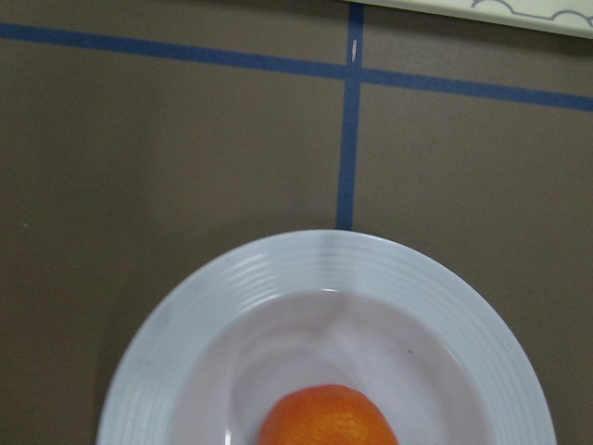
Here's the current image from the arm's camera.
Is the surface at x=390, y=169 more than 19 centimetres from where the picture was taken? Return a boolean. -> true
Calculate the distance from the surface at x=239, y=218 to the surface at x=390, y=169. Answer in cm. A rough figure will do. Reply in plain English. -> In the real scene, the surface at x=239, y=218 and the surface at x=390, y=169 are separated by 10 centimetres, point to point.
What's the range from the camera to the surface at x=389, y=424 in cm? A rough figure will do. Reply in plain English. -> The surface at x=389, y=424 lies at roughly 23 centimetres from the camera.
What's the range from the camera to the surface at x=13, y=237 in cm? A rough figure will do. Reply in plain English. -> From the lens, the surface at x=13, y=237 is about 24 centimetres away.
